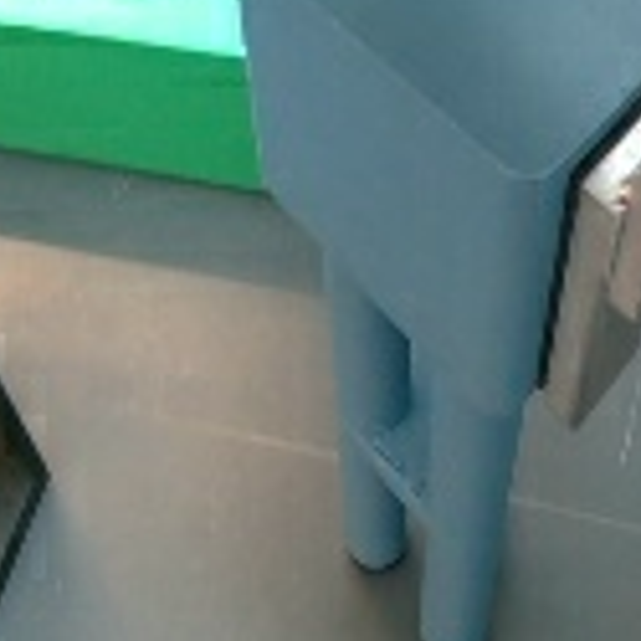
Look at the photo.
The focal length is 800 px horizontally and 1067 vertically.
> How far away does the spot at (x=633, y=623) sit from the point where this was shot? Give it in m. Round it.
Its depth is about 0.22 metres.
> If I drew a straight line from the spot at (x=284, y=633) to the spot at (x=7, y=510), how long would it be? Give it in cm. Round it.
approx 9 centimetres
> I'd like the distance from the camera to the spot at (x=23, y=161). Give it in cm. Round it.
It's about 34 centimetres away.
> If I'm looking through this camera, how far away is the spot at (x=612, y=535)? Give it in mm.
Looks like 234 millimetres.
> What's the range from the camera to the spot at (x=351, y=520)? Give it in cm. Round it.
I'd estimate 23 centimetres.
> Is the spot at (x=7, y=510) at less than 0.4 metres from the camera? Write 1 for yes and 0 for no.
1
